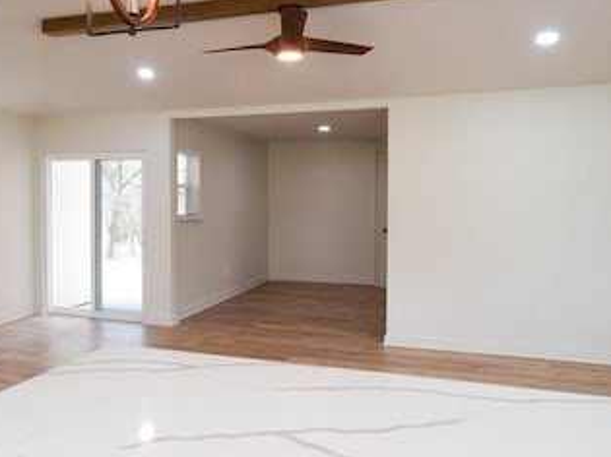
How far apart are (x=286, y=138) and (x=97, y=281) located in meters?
3.56

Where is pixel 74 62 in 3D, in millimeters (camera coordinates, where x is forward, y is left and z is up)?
(4529, 1971, 1414)

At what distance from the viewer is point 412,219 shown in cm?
538

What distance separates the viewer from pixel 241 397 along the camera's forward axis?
5.06 feet

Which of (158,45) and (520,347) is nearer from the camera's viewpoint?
(158,45)

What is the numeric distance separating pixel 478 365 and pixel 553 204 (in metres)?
1.54

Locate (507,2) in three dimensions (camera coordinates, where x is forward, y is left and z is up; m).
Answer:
(3.48, -1.24, 1.41)

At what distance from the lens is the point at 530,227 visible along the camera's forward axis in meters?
5.12

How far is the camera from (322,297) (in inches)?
304

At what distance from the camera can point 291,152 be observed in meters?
8.95

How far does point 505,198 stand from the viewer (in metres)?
5.15

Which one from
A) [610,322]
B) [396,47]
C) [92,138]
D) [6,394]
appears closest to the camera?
[6,394]

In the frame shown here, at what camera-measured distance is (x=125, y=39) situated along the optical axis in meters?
4.12

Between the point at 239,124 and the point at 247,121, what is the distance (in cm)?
40

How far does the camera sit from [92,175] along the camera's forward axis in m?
6.37

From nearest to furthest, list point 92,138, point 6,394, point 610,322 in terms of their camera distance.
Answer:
1. point 6,394
2. point 610,322
3. point 92,138

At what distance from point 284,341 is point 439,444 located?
4.29m

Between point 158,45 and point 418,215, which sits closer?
point 158,45

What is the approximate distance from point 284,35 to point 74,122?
389cm

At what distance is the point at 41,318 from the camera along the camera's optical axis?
6.25 metres

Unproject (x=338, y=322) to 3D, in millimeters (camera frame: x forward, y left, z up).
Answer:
(6388, -339, -1029)

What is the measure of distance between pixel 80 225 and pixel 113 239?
430 millimetres

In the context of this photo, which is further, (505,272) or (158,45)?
(505,272)
